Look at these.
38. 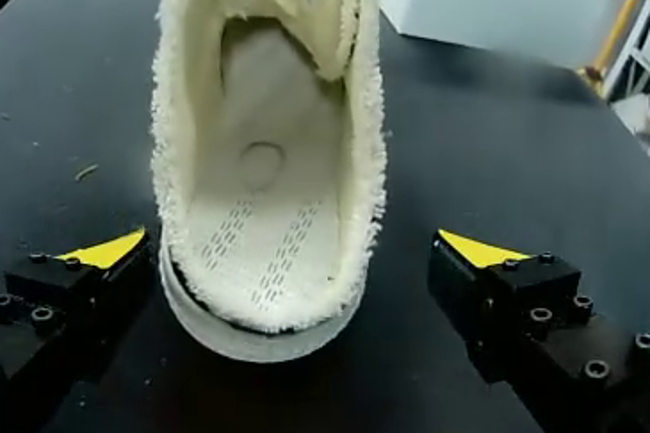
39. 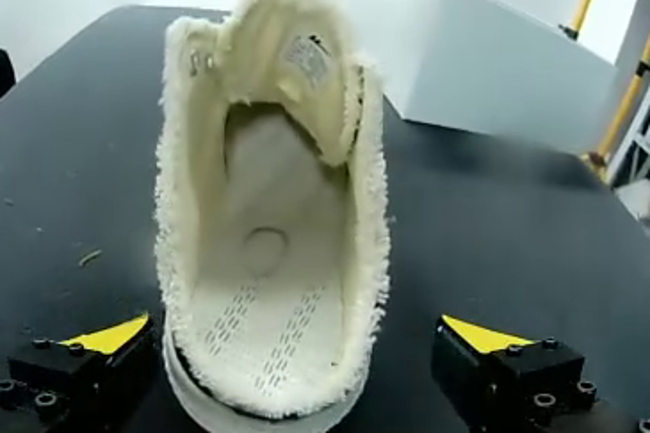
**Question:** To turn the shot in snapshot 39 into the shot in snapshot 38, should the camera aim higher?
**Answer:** No.

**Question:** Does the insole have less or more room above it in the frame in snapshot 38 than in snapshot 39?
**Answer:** Less.

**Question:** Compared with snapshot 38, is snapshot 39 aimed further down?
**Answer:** No.

